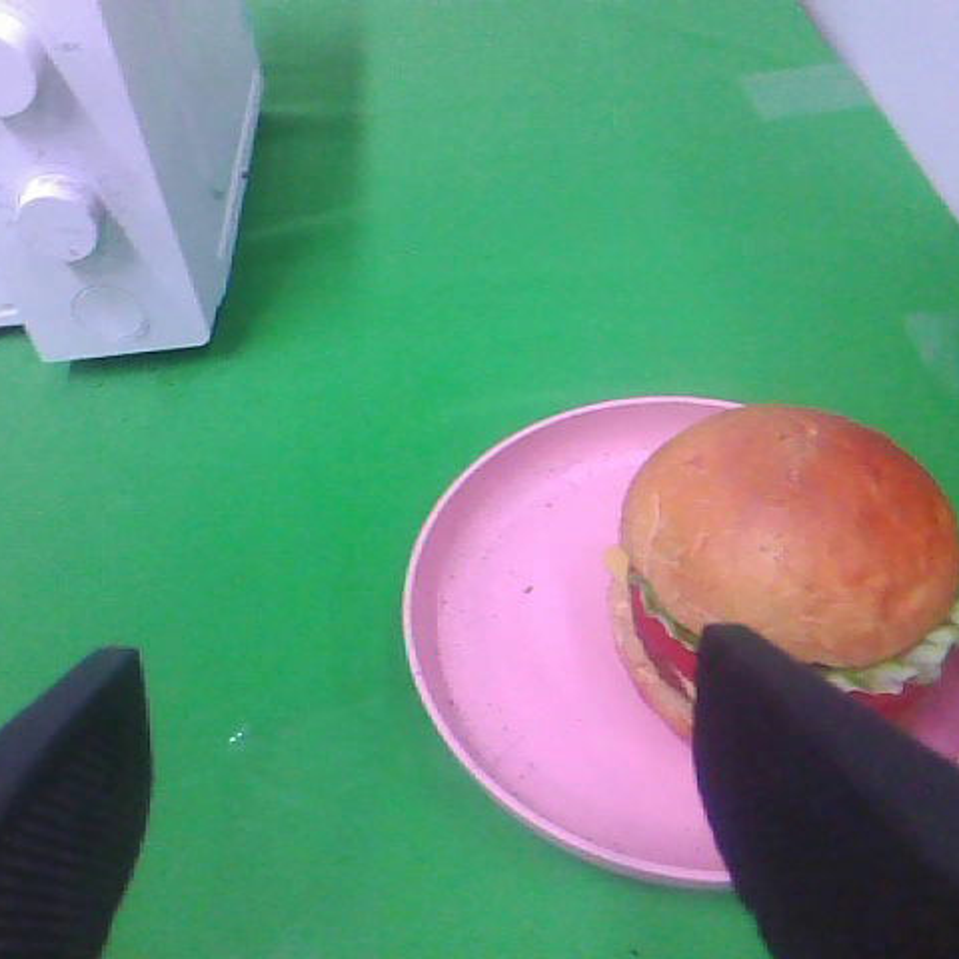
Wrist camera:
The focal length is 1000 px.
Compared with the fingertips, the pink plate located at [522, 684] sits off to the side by 0.050 metres right.
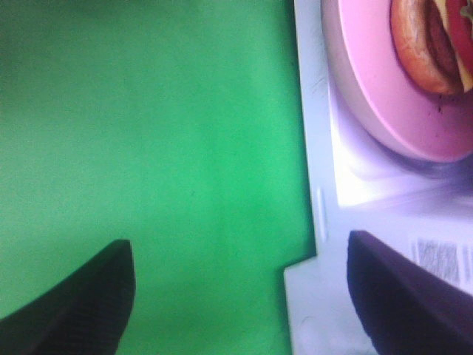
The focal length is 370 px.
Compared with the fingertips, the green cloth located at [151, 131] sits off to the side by 0.052 metres left.
